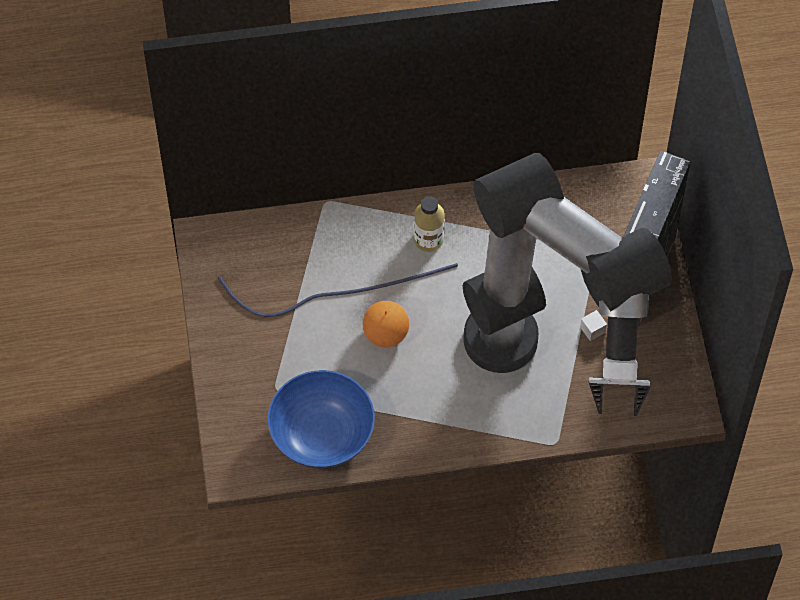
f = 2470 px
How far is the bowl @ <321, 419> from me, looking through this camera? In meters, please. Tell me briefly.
4.3 m.
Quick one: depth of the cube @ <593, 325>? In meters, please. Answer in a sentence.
It's 4.4 m away.
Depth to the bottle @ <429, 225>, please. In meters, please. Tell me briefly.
4.4 m or so.
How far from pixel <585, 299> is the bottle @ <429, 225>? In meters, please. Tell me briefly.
Just about 0.3 m.
